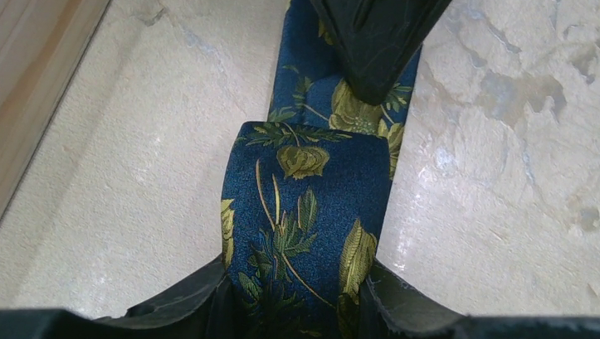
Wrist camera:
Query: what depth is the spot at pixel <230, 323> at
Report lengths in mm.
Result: 93
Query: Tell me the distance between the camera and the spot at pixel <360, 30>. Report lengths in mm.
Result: 131
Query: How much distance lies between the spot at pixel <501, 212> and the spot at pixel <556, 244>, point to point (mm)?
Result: 32
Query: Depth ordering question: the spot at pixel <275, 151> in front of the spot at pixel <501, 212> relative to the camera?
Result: yep
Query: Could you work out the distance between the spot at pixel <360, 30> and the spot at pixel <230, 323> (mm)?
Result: 106
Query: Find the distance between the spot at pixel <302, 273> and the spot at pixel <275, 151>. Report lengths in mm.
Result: 40
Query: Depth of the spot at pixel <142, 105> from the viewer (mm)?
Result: 166
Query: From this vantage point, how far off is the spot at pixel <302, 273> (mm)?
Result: 107
